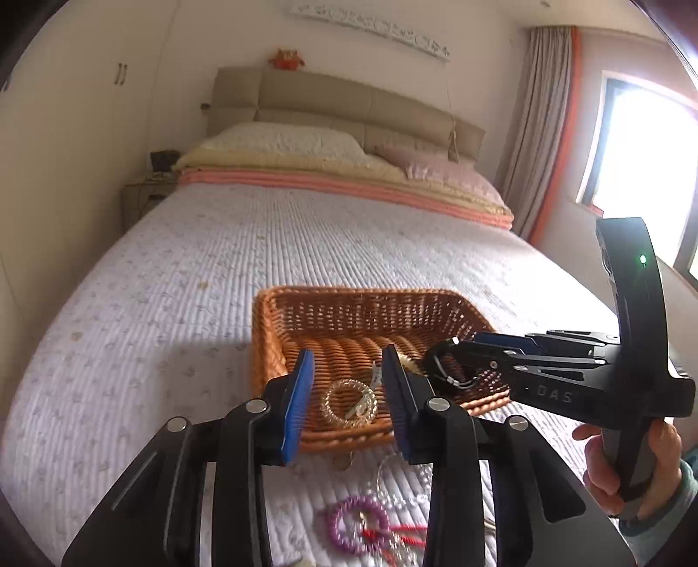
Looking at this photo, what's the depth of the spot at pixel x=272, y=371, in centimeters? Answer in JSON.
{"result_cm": 20.4}
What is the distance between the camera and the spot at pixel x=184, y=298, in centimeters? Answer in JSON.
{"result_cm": 32.6}
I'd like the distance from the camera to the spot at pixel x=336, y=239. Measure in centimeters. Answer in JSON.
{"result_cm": 61.9}
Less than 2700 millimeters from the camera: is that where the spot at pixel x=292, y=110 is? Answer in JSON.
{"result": true}
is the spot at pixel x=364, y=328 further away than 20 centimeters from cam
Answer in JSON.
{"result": true}
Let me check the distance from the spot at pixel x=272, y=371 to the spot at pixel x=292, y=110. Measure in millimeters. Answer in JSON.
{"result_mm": 1563}
